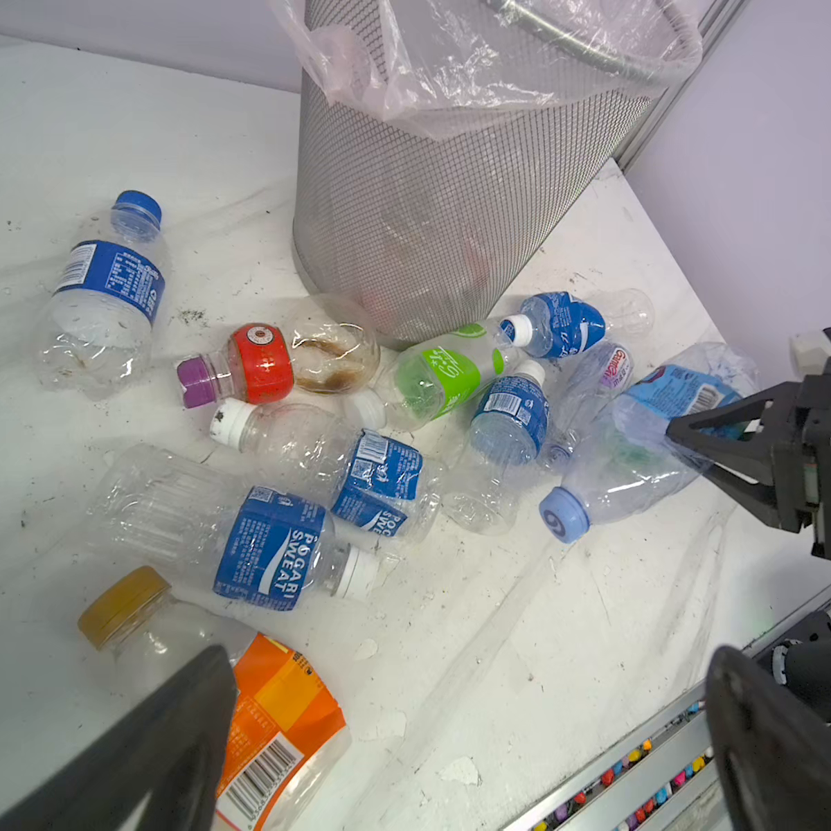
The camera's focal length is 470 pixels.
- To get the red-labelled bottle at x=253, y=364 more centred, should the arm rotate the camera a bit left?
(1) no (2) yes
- (2)
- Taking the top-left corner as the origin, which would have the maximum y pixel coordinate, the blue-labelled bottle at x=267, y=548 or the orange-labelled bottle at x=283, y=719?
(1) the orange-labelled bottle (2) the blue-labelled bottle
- (1)
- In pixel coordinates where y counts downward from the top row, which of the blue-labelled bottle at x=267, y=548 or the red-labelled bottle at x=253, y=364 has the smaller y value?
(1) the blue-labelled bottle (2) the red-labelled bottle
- (2)
